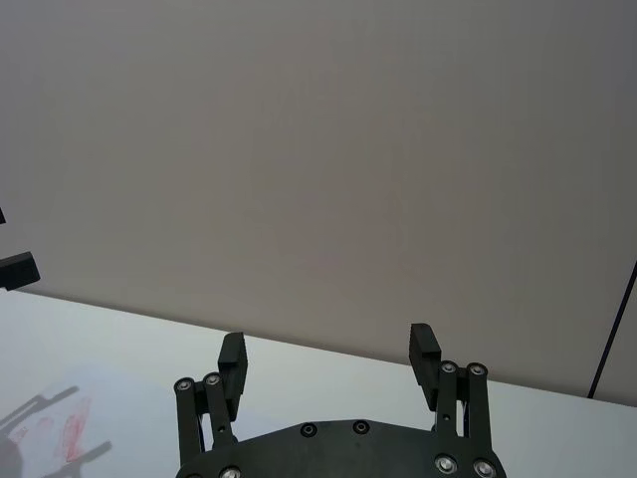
From this vantage point, how far off is pixel (x=262, y=338)?
A: 478 mm
B: 105 mm
C: 224 mm
Answer: A: 478 mm
From this vantage point, how far off is pixel (x=579, y=159)?
A: 325 mm
B: 491 mm
Answer: A: 325 mm
From this vantage point, how far off is pixel (x=590, y=129)?
A: 868 mm
B: 523 mm
C: 315 mm
D: 1441 mm
Answer: C: 315 mm
